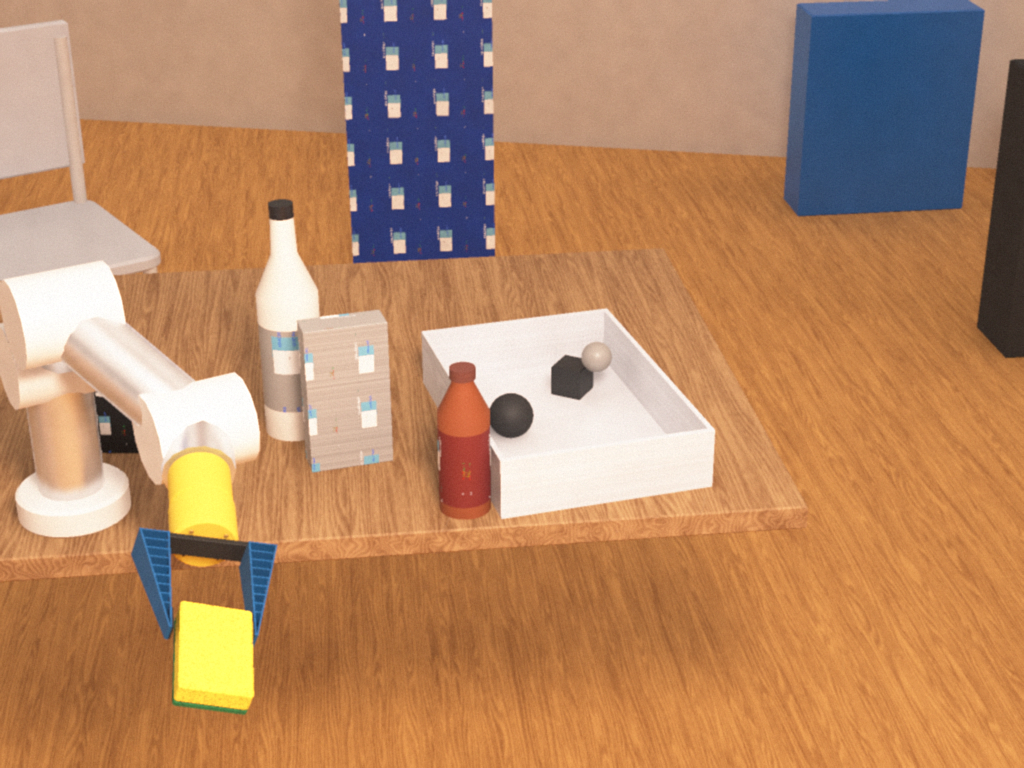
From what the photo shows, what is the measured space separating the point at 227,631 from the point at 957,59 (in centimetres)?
367.2

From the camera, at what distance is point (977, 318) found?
4.131 metres

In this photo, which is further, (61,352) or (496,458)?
(496,458)

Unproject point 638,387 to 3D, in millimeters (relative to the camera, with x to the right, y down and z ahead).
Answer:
(165, 5, 2155)

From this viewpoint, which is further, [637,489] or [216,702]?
[637,489]

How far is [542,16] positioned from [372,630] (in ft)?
9.469

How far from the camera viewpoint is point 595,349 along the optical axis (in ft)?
7.010

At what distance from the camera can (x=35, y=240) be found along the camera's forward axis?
337.0 centimetres

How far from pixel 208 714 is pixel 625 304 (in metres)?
0.960

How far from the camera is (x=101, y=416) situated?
2026 mm

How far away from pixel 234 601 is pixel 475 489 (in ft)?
4.053

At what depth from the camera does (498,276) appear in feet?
8.427

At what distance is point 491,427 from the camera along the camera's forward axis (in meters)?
2.098

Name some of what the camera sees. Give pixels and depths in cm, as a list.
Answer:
- ball (596,356): 213.4 cm
- sponge (213,658): 148.3 cm

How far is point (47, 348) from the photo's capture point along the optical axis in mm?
1709

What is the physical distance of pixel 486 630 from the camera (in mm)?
2905

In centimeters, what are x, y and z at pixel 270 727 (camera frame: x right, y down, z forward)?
(-38.8, 55.2, 266.1)

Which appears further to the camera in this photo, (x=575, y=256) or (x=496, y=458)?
(x=575, y=256)
